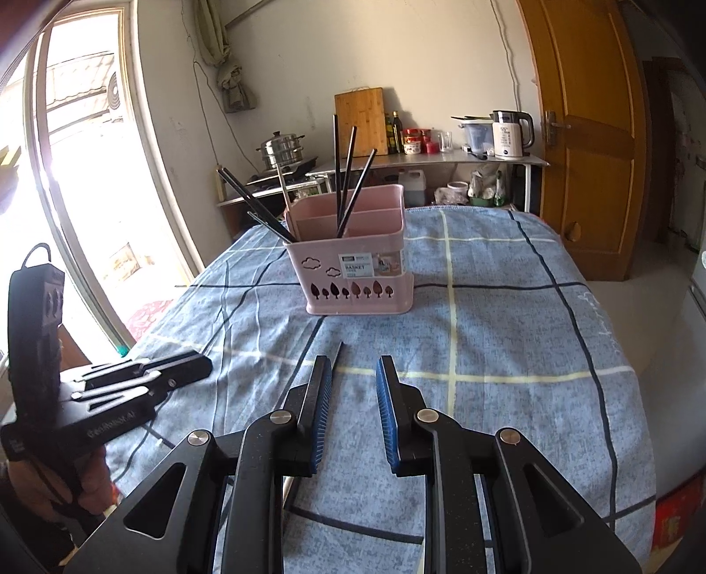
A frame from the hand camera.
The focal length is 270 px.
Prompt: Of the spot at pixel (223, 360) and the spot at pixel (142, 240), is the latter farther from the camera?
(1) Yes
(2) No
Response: (1)

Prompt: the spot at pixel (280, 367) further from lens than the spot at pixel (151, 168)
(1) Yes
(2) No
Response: (2)

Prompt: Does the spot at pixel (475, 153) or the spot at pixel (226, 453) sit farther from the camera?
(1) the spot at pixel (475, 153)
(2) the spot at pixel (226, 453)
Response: (1)

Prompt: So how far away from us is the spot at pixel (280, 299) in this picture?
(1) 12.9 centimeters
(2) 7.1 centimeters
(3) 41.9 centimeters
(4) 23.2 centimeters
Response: (3)

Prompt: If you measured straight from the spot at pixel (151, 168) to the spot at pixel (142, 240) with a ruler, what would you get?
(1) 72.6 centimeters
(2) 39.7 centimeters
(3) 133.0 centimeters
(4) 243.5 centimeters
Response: (4)

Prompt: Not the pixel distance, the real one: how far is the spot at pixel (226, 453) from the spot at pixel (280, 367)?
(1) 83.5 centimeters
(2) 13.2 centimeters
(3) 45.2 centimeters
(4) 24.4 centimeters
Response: (4)

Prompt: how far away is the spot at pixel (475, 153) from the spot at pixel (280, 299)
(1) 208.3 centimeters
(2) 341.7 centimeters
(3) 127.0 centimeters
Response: (3)

